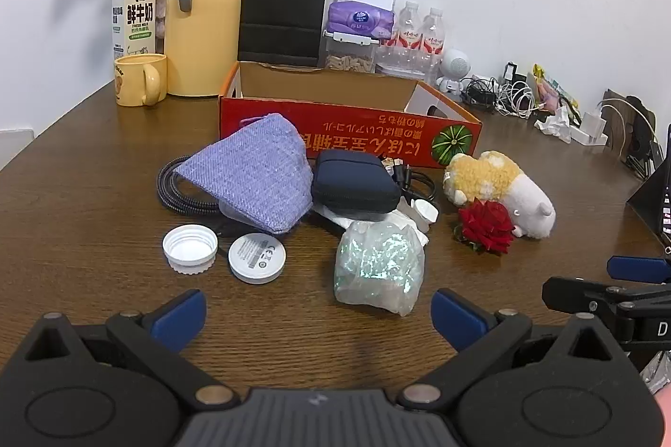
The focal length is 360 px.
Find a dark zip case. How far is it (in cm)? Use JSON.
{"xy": [353, 186], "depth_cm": 27.8}
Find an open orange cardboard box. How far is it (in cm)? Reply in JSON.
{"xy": [350, 129], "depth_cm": 40.3}
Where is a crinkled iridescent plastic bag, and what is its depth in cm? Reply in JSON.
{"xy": [379, 267], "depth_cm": 20.8}
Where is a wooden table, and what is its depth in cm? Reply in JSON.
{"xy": [61, 191], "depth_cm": 30.1}
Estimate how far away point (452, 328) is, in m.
0.118
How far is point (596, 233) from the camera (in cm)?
36.7
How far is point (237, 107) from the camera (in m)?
0.372
